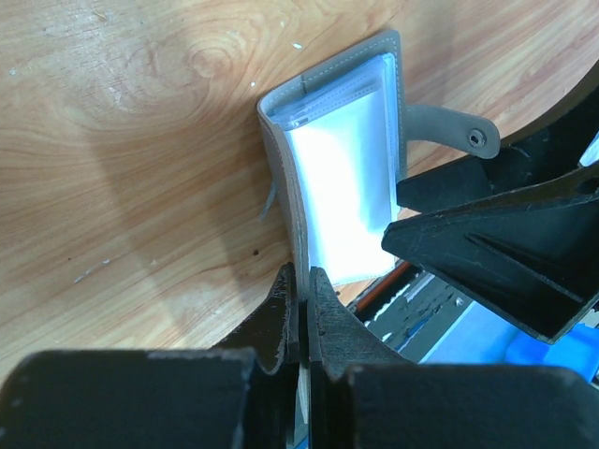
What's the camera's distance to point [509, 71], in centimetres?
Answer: 29.0
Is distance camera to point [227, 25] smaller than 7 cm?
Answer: no
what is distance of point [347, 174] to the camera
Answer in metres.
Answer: 0.187
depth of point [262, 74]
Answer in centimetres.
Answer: 15.2
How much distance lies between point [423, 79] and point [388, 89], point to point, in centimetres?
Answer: 5.1
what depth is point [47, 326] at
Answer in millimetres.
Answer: 134
